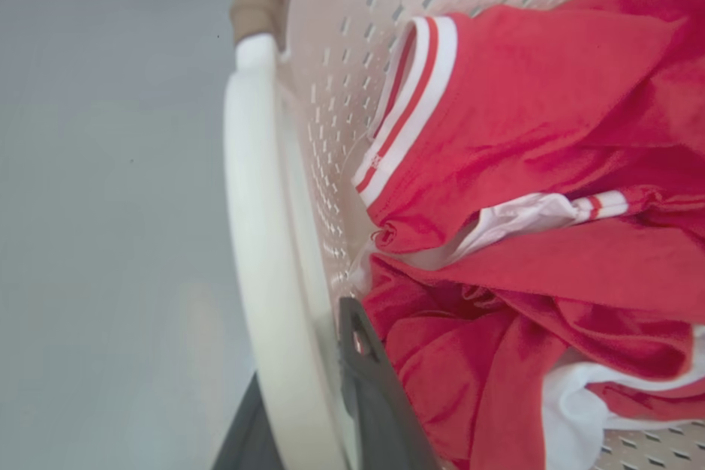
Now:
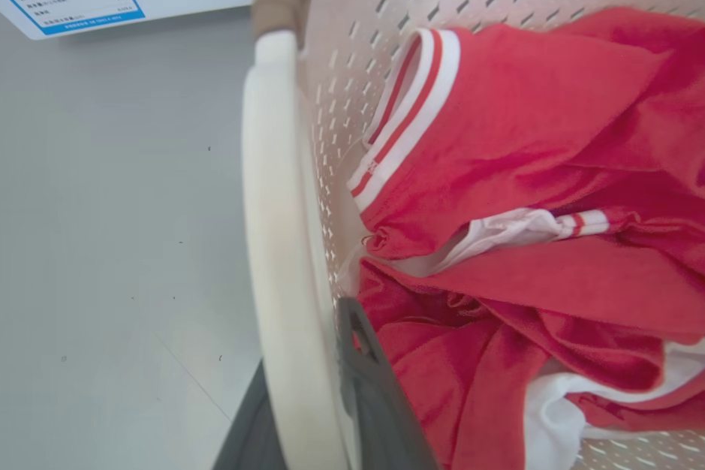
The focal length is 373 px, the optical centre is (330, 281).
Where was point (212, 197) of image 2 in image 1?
[224, 69]
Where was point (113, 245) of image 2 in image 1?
[171, 95]
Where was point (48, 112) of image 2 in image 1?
[134, 27]
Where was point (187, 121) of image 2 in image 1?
[209, 30]
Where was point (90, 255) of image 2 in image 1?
[158, 100]
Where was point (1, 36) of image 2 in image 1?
out of view
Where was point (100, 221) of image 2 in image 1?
[164, 83]
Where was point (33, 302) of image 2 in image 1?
[127, 125]
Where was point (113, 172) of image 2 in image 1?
[170, 57]
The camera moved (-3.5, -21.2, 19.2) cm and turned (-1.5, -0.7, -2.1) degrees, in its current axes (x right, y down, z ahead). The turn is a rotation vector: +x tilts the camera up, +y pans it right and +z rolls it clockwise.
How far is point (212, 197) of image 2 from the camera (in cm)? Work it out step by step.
In image 1: (224, 69)
Lens distortion: small
With the camera's turn undone = (224, 69) rotated by (1.5, 0.7, 2.1) degrees = (235, 53)
Disparity in y = 53 - 197 = -144 px
Pixels from centre = 53 - 281 = -228 px
Depth = (focal length * move down - pixels from centre * move ahead) / disparity = (373 * (-21.2) - (-228) * 19.2) / (-144) = (-7907.6 - (-4377.6)) / (-144) = -3530 / (-144) = 24.5 cm
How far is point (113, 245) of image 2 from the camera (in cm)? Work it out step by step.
In image 1: (171, 95)
Lens distortion: small
With the camera's turn undone = (171, 95) rotated by (1.5, 0.7, 2.1) degrees = (181, 78)
Disparity in y = 78 - 245 = -167 px
Pixels from centre = 78 - 281 = -203 px
Depth = (focal length * move down - pixels from centre * move ahead) / disparity = (373 * (-21.2) - (-203) * 19.2) / (-167) = (-7907.6 - (-3897.6)) / (-167) = -4010 / (-167) = 24.0 cm
